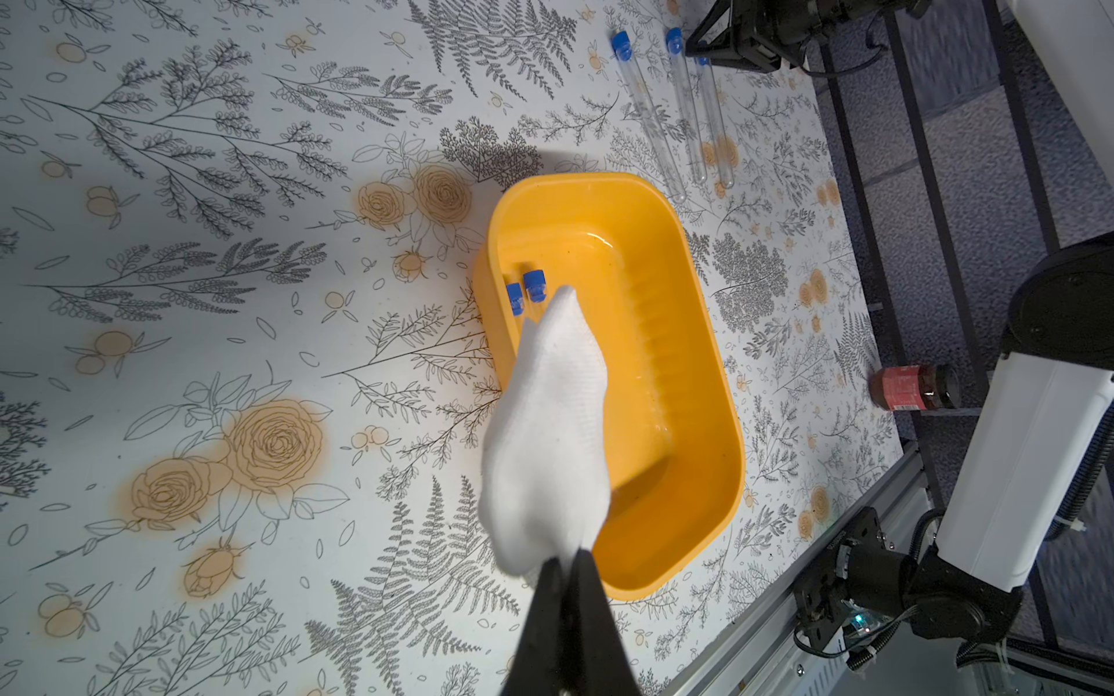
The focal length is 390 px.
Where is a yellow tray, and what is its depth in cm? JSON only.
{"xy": [593, 228], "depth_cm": 32.5}
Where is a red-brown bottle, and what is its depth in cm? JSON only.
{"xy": [914, 387], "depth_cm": 52.4}
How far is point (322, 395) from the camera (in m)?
0.216
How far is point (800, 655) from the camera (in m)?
0.401
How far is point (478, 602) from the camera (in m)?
0.243
